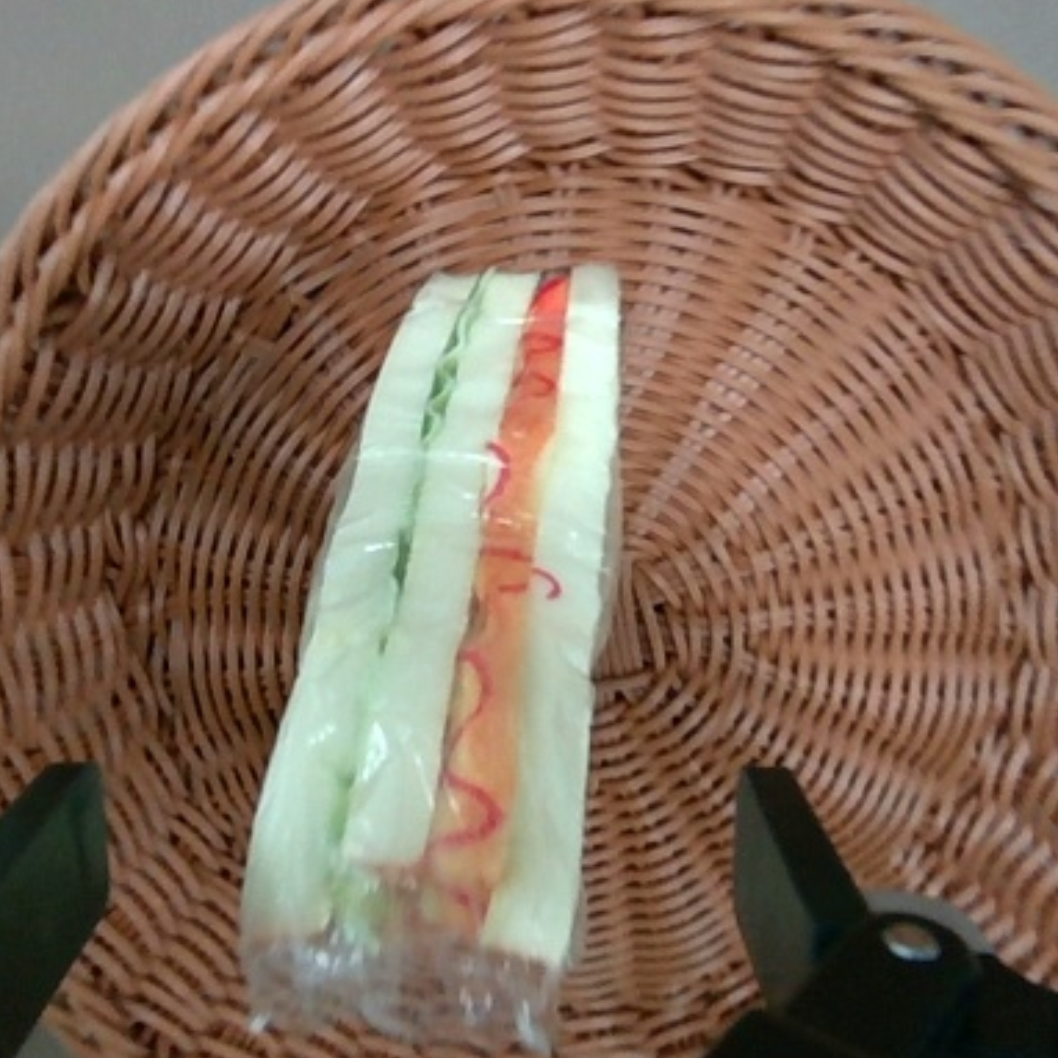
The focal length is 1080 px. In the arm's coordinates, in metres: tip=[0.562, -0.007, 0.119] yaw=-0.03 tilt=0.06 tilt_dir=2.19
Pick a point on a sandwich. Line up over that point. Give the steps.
Sandwich: at (450, 657)
Spot straight below the gripper: (429, 782)
Error right in the picture ≈ 0.003 m
Error up in the picture ≈ 0.015 m
Picture right, in the arm's axes = (cos(yaw), sin(yaw)) = (cos(-0.03), sin(-0.03)) = (1.000, -0.030)
Picture up, in the arm's axes = (-sin(yaw), cos(yaw)) = (0.030, 1.000)
Move = error right * picture right + error up * picture up = 0.003 * (1.000, -0.030) + 0.015 * (0.030, 1.000) = (0.003, 0.015) m
Goal = tip + move = (0.562, -0.007) + (0.003, 0.015) = (0.565, 0.008) m
Length of the move = sqrt(0.003^2 + 0.015^2) = 0.015 m
Lined up already (within 0.02 m)? 0.015 < 0.02, so yes
